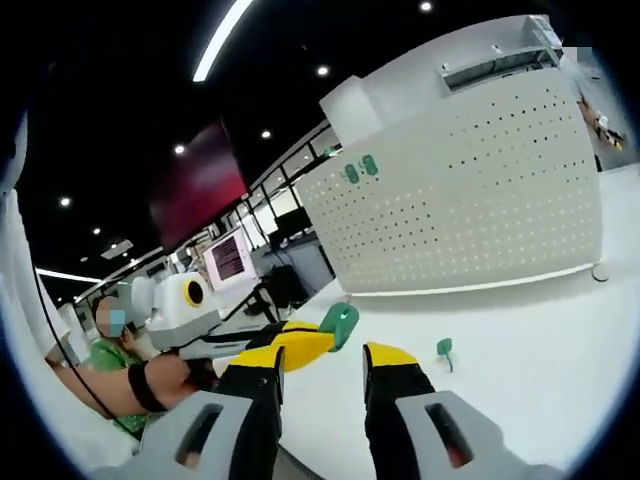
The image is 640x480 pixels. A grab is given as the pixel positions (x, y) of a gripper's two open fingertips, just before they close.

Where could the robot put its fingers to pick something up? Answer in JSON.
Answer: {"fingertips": [[431, 359], [460, 350]]}

